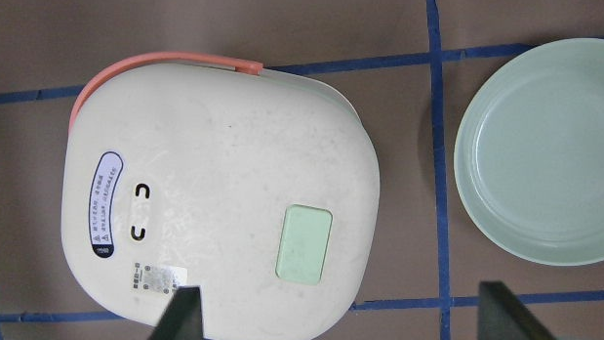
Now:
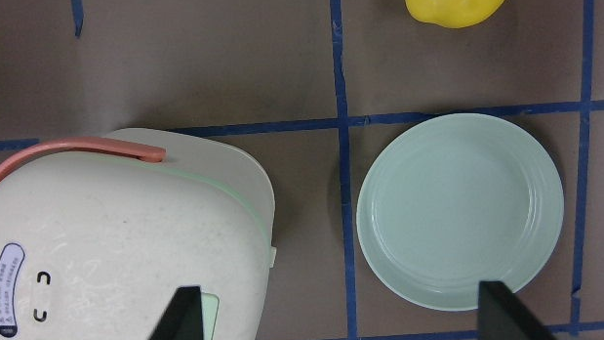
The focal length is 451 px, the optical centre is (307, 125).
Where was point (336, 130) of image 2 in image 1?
[428, 66]
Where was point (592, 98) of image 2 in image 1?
out of view
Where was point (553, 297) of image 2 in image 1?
out of view
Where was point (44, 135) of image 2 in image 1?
hidden
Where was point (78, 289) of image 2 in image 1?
[179, 203]
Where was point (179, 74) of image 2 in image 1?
[259, 10]
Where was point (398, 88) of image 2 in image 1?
[498, 16]
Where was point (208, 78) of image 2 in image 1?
[289, 13]
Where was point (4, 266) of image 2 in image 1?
[101, 177]
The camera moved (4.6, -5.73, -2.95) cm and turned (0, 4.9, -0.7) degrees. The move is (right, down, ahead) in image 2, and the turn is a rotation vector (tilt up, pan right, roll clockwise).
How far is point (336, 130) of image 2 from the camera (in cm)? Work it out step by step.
In image 1: (428, 66)
Lens distortion: small
Corrected for the turn = (428, 66) rotated by (0, -4.9, 0.7) degrees = (388, 68)
Parallax in y = 68 - 130 = -62 px
Pixels from centre = 68 - 125 = -57 px
Depth = (focal length * move down - pixels from centre * move ahead) / parallax = (451 * (-5.73) - (-57) * (-2.95)) / (-62) = (-2584.23 - 168.15) / (-62) = -2752.38 / (-62) = 44.4 cm
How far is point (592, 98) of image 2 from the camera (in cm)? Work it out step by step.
In image 1: out of view, so can't triangulate
Estimated depth: about 43.8 cm
